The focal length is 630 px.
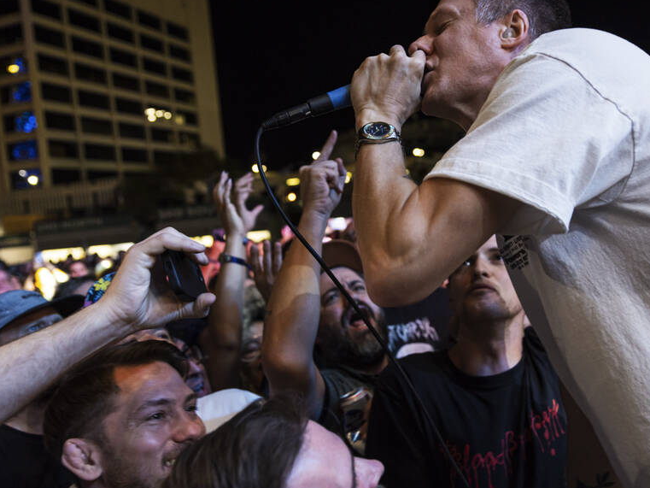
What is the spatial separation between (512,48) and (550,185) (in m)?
0.57

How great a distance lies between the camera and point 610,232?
3.83ft

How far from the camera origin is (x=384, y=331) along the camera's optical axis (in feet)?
12.1

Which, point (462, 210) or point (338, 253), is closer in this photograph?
point (462, 210)

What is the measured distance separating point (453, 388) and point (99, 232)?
1874 inches

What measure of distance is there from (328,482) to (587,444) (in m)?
0.87

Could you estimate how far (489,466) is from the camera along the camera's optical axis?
2.11m

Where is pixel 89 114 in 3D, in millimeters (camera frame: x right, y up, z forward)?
(-22562, 12437, 63844)

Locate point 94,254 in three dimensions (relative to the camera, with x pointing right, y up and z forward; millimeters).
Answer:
(-5879, -271, 16925)

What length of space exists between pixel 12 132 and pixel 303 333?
65.4 meters

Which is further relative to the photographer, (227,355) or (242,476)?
(227,355)

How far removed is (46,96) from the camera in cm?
6018

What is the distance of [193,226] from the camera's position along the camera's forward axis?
40.2 metres

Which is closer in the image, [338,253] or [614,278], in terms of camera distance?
[614,278]

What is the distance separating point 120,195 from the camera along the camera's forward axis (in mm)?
54679

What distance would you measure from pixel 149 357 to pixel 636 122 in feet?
5.87

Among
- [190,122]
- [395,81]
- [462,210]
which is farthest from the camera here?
[190,122]

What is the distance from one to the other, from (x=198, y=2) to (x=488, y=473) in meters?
82.0

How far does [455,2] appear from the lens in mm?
1533

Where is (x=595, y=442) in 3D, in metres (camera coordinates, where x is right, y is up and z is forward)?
(0.77, -0.57, 1.73)

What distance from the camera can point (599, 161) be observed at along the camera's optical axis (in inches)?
41.8

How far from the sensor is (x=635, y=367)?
1.11 meters

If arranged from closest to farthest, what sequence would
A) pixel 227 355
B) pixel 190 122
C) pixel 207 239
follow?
pixel 227 355, pixel 207 239, pixel 190 122
